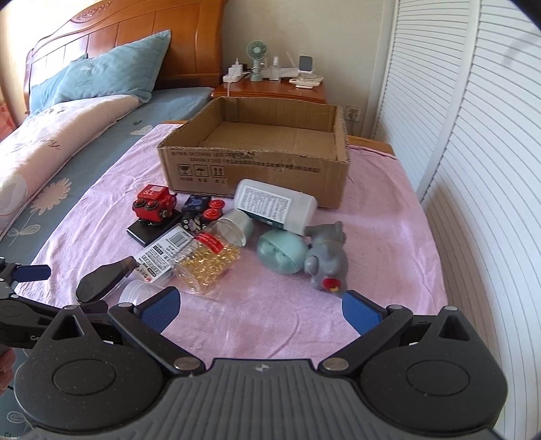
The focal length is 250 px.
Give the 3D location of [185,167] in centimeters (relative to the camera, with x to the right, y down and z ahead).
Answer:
(-10.3, -8.8, 32.1)

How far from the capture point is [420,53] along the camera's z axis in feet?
2.024

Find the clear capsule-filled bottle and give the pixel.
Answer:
(211, 255)

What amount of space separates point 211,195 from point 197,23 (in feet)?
3.578

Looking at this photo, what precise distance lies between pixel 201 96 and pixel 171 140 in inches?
29.87

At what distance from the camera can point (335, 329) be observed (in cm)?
22.0

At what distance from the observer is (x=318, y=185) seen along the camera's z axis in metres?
0.303

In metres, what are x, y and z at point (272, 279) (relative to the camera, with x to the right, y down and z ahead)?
(0.011, 0.049, 0.261)

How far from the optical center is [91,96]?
0.854m

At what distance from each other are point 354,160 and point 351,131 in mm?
1075

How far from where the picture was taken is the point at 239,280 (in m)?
0.259

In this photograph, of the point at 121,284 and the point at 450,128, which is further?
the point at 450,128

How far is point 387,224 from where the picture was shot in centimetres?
31.5

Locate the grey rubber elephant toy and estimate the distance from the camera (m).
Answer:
(326,258), 0.220 m

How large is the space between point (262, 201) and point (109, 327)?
0.208 m

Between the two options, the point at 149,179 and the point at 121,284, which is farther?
the point at 149,179

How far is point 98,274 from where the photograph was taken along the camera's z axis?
0.237 meters

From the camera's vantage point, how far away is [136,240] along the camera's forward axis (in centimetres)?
29.6

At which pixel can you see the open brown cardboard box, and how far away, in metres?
(257, 169), 0.305 metres

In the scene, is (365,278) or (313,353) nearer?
(313,353)
